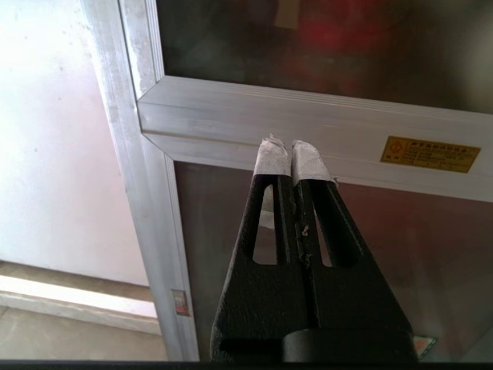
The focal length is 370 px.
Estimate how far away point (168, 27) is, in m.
0.327
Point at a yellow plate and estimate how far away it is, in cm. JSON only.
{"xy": [430, 154], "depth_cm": 36.8}
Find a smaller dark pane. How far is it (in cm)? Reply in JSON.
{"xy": [432, 268], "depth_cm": 48.2}
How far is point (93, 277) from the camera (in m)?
1.071
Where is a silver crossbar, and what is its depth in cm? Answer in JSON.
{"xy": [347, 131], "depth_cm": 36.8}
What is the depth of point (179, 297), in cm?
61.6
